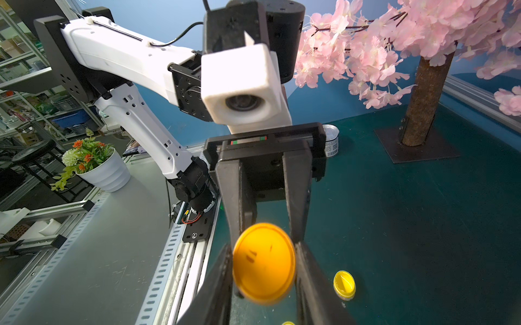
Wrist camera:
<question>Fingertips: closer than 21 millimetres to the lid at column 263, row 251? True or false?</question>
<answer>true</answer>
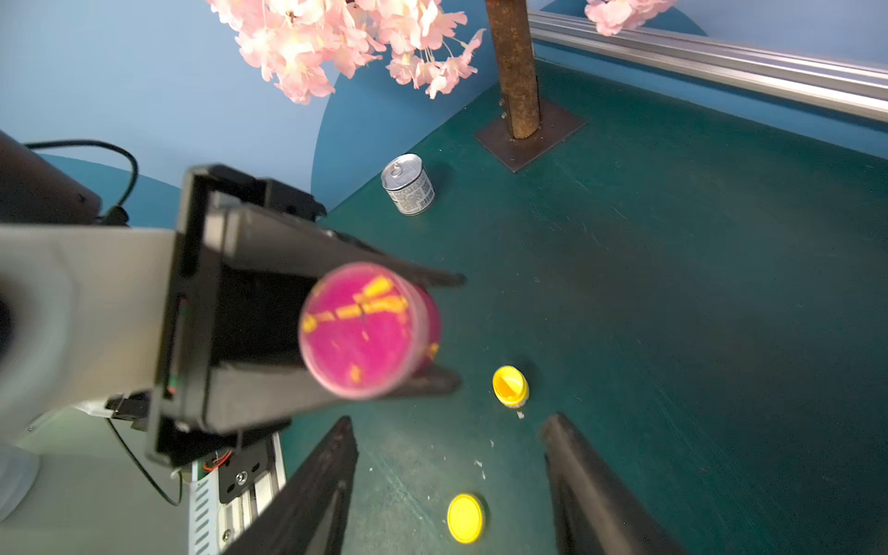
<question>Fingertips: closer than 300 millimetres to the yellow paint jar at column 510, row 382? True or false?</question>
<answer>true</answer>
